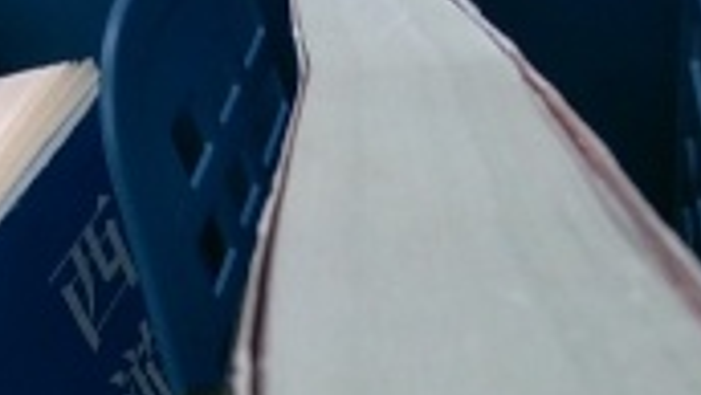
Which one's further back, the dividers at pixel column 189, row 54 or point column 55, row 14?

point column 55, row 14

Out of point column 160, row 283 and point column 613, row 6, which one is the farther away?

point column 613, row 6

What depth does the camera see point column 254, row 83 at in centimetres? Number only.

17.4

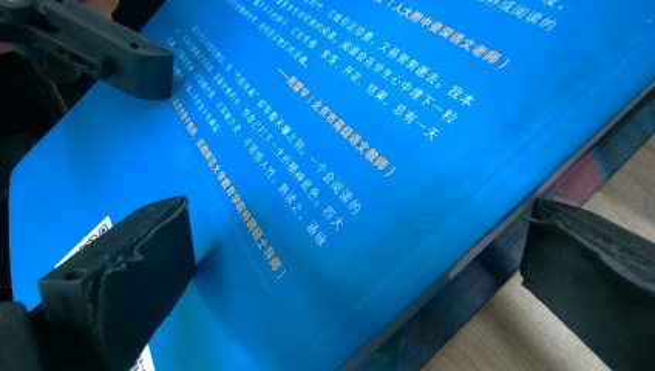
Out of point column 394, row 25 and point column 581, row 76, which one is the farther away?

point column 394, row 25

What depth does the camera see point column 162, row 319 at in centimetres? Number only.

7.1

